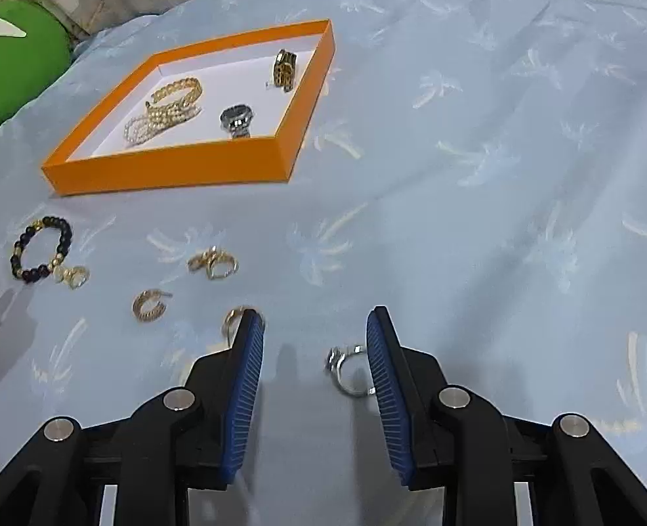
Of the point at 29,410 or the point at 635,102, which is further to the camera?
the point at 635,102

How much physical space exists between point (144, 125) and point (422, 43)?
26.6cm

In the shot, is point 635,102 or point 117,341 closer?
point 117,341

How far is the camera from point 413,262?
180mm

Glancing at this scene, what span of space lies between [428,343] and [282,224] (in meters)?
0.10

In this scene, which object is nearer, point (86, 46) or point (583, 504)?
point (583, 504)

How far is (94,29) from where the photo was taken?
0.57m

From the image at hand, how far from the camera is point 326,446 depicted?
0.443 feet

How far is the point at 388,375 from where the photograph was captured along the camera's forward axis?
95 mm

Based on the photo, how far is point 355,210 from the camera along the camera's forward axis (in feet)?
0.69

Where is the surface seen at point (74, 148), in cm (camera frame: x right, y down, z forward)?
(-21.4, -9.3, 29.2)

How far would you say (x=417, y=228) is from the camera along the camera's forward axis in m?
0.19

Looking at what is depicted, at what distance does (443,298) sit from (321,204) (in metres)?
0.09

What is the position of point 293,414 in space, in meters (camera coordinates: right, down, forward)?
(-0.011, 0.057, 0.145)

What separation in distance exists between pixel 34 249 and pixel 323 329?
22.9cm

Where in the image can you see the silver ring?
[344,368]

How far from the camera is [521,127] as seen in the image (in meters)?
0.23

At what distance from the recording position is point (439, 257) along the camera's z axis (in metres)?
0.18
